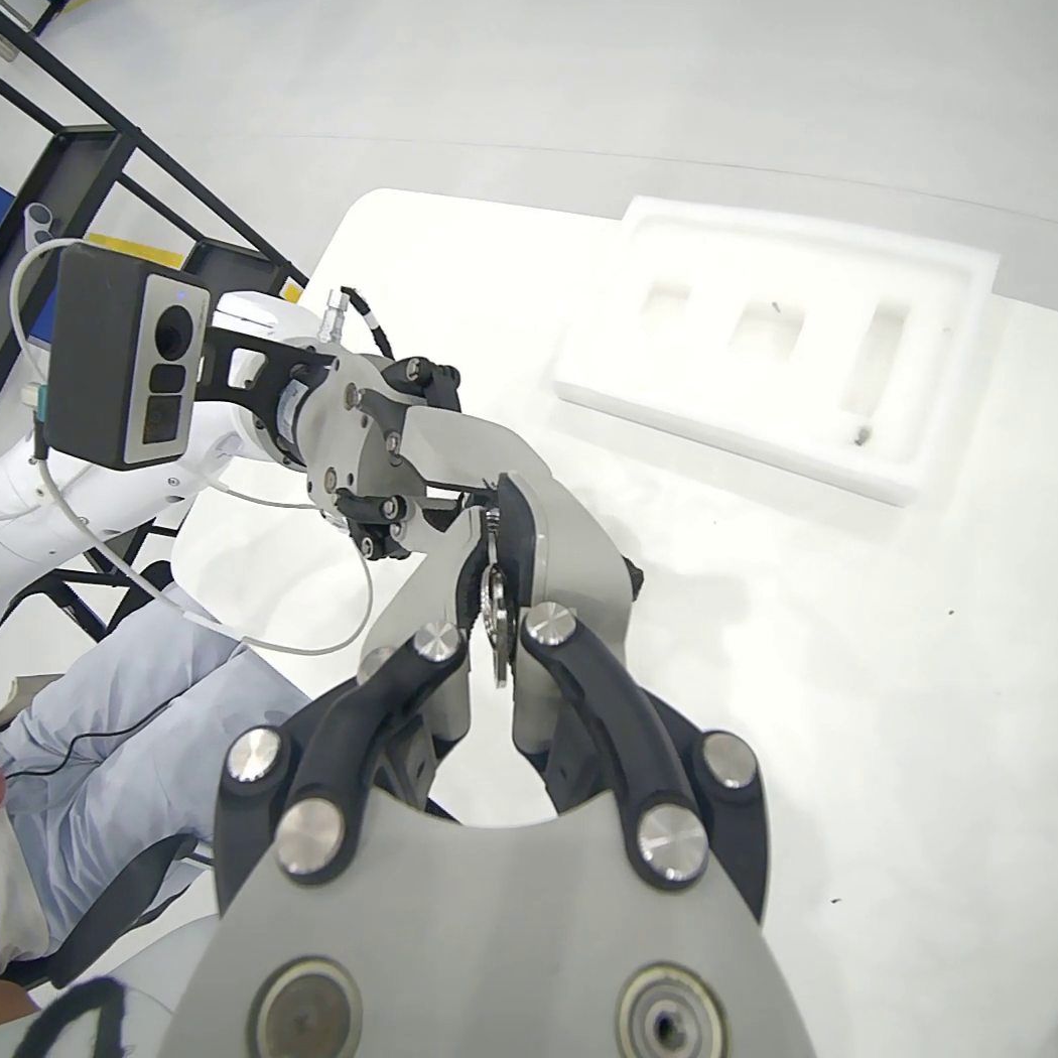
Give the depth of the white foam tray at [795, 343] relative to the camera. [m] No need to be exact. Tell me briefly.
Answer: The estimated depth of the white foam tray at [795, 343] from the camera is 0.39 m.
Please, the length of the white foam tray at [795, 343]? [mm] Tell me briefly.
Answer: The real-world length of the white foam tray at [795, 343] comes to approximately 310 mm.
